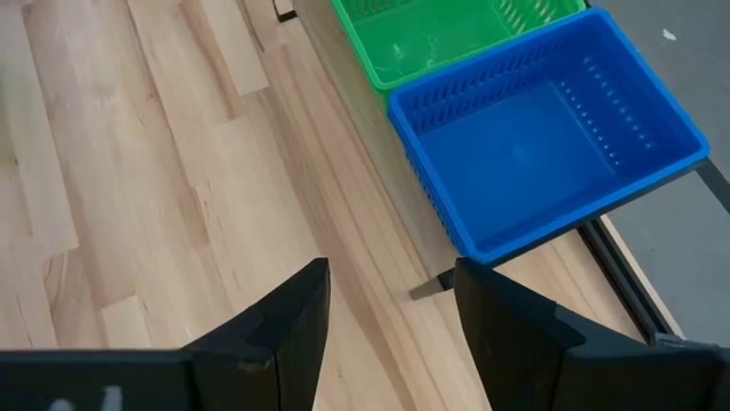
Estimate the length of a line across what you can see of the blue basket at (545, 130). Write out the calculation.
Physical size ≈ 11.6 cm
Edge pixels: (507, 43), (589, 217)
Size in pixels = √((589 − 507)² + (217 − 43)²) = 192 px
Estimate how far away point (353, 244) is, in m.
0.421
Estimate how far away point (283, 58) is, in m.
0.486
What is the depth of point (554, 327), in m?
0.065
